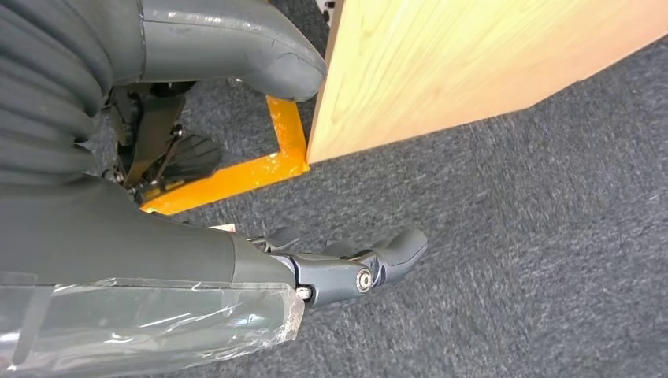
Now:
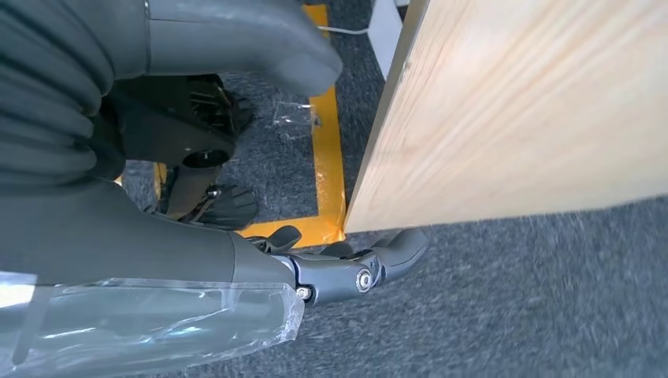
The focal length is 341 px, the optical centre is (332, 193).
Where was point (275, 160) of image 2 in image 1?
[227, 105]
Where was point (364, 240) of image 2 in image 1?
[328, 169]
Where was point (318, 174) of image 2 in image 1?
[273, 112]
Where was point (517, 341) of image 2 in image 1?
[472, 231]
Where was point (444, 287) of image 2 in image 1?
[405, 196]
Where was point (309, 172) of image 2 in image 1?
[264, 112]
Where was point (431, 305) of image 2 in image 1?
[396, 214]
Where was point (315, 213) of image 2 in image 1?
[277, 149]
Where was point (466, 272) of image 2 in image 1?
[422, 180]
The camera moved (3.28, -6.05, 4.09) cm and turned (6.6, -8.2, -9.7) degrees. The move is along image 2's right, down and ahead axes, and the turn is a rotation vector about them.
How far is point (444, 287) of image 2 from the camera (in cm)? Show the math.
Same point in image 1: (405, 196)
Lens distortion: small
Corrected for the turn = (405, 196) rotated by (-6.6, 8.2, 9.7) degrees = (454, 254)
Disparity in y = 254 - 287 = -33 px
Pixels from centre = 254 - 193 = 61 px
Depth = (focal length · move down - pixels from centre · move ahead) / disparity = (341 · (-6.05) - 61 · 4.09) / (-33) = (-2063.05 - 249.49) / (-33) = -2312.54 / (-33) = 70.1 cm
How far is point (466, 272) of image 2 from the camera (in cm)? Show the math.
Same point in image 1: (422, 180)
Lens distortion: small
Corrected for the turn = (422, 180) rotated by (-6.6, 8.2, 9.7) degrees = (475, 240)
Disparity in y = 240 - 272 = -32 px
Pixels from centre = 240 - 193 = 47 px
Depth = (focal length · move down - pixels from centre · move ahead) / disparity = (341 · (-6.05) - 47 · 4.09) / (-32) = (-2063.05 - 192.23) / (-32) = -2255.28 / (-32) = 70.5 cm
